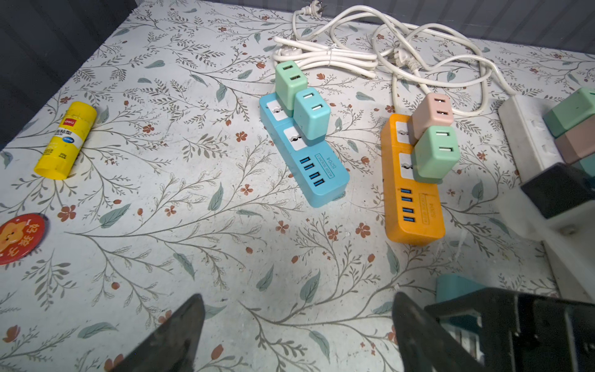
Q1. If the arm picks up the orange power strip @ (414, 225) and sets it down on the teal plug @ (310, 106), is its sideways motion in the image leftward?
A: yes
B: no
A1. A

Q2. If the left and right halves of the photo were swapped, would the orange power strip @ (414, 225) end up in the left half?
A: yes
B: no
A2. A

